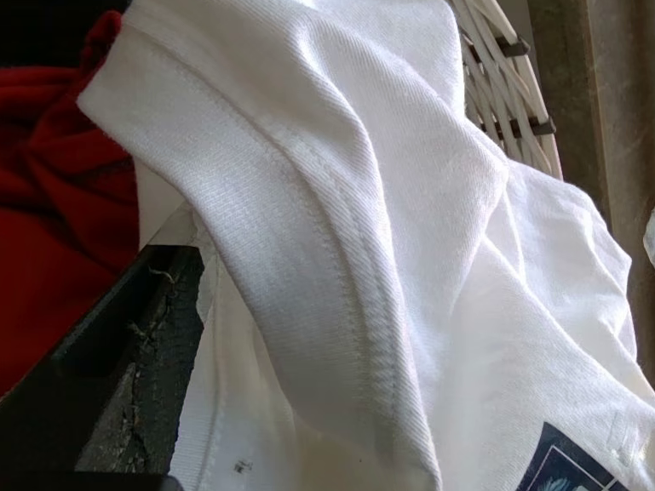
**Depth reading at point [576, 162] (mm)?**
Approximately 376mm.

**Not the pixel distance, the real one: how far is point [576, 162] from point [613, 5] (mm)?**
Approximately 106mm.

**How far away does point [601, 124] sit from the point where this was shot (mm)?**
Approximately 347mm.

**Depth to point [620, 188], please. [mm]**
Approximately 378mm.

**What depth does the camera see point [611, 81] at (mm)?**
Approximately 339mm.

**Any idea how far point [614, 124] is from point [555, 83] (mm)?**
Approximately 49mm.

